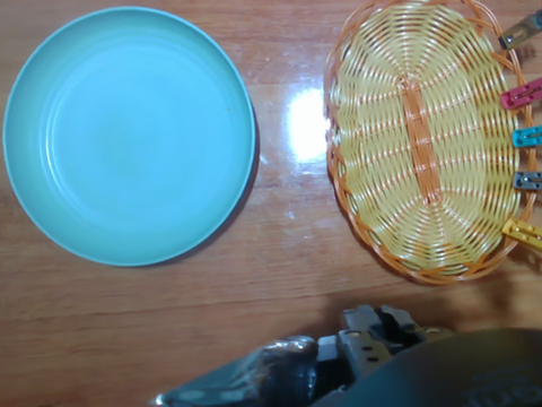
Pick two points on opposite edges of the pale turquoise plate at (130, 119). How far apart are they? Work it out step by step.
Actual size ≈ 20.0 cm
Opposite edges: (3, 136), (254, 136)
Apparent size = 254 - 3 = 251 px
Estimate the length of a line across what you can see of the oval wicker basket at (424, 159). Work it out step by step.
Actual size ≈ 13.7 cm
Opposite edges: (329, 146), (511, 137)
Apparent size = √((511 - 329)² + (146 - 137)²) = 182 px
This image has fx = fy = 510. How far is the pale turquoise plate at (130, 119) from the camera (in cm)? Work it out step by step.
Depth = focal length × actual size / apparent size = 510 × 20.0 / 251 = 40.6 cm
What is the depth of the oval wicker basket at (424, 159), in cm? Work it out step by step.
Depth = focal length × actual size / apparent size = 510 × 13.7 / 182 = 38.4 cm
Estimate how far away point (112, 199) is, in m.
0.42
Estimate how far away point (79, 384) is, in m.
0.43
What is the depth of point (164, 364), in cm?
42.6
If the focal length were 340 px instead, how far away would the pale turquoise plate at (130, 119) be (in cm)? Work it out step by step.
Depth = focal length × actual size / apparent size = 340 × 20.0 / 251 = 27.1 cm
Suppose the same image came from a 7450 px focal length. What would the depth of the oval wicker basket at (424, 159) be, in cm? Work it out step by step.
Depth = focal length × actual size / apparent size = 7450 × 13.7 / 182 = 560.8 cm
